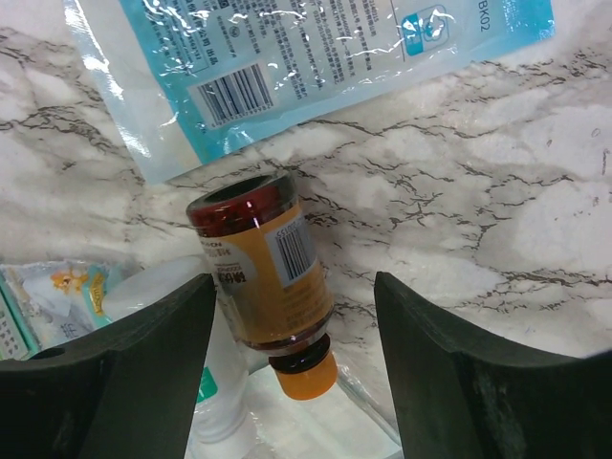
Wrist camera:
Quick sanity check: is the white bottle closer than 7 inches to the end effector tips? True or false? True.
fingers to the orange cap how far
(Unit: inches) Approx. 2.0 inches.
